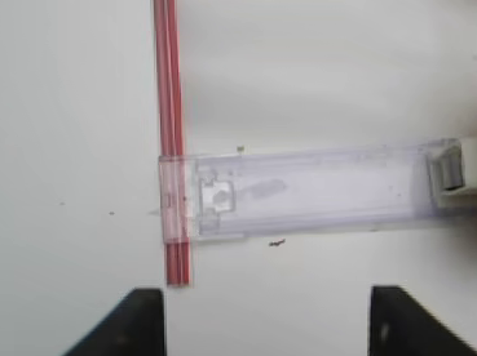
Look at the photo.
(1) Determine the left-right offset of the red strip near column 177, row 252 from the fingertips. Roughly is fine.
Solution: Left: 4 cm.
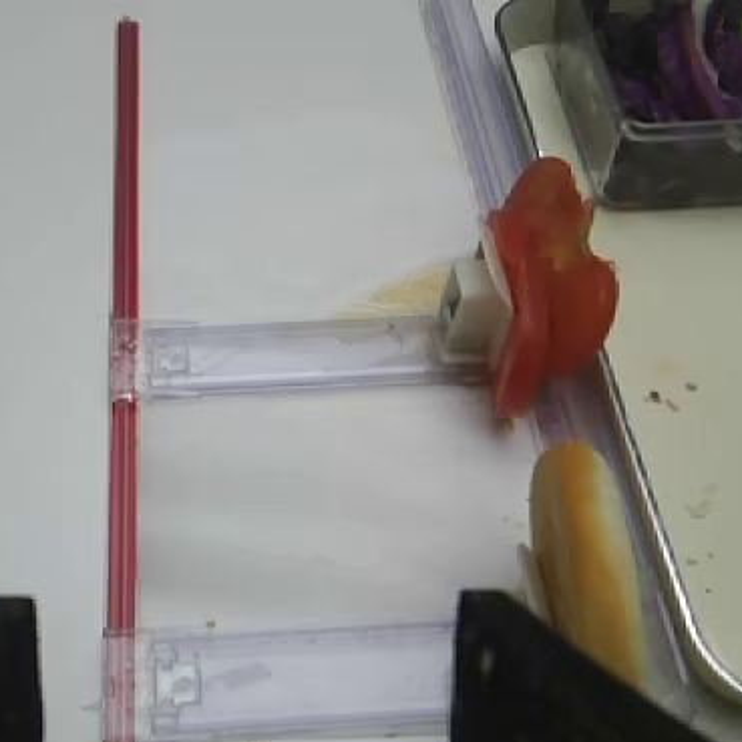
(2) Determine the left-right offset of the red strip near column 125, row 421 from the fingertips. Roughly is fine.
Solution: Left: 4 cm.
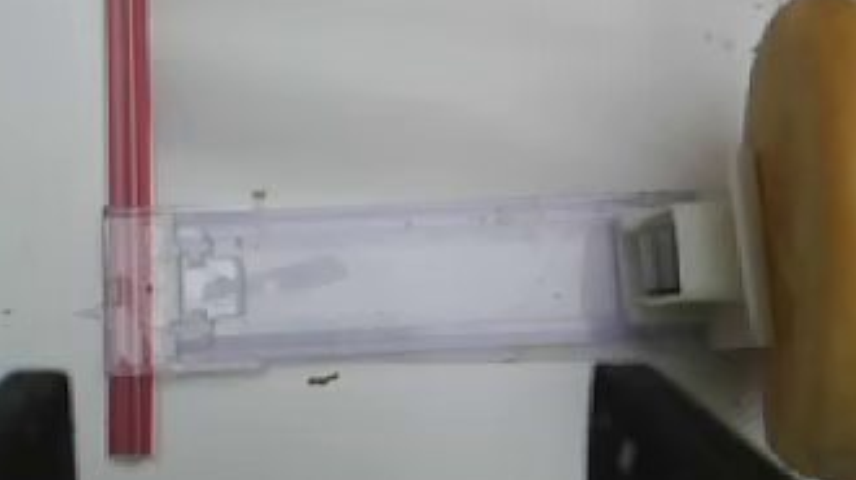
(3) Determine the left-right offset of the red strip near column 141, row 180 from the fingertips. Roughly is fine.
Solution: Left: 4 cm.
